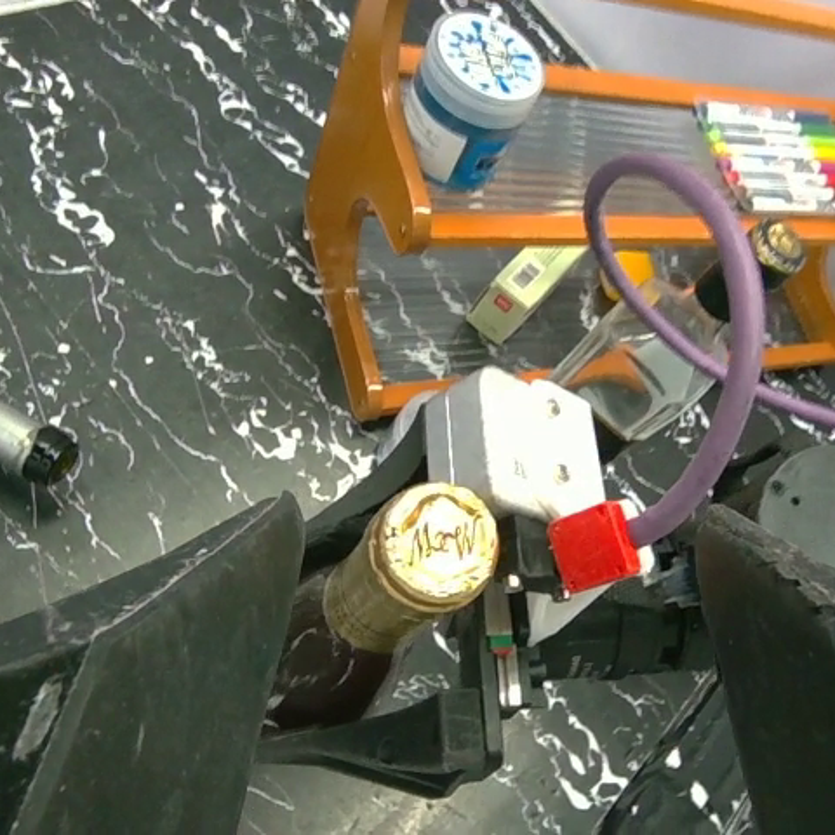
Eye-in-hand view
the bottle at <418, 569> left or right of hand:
left
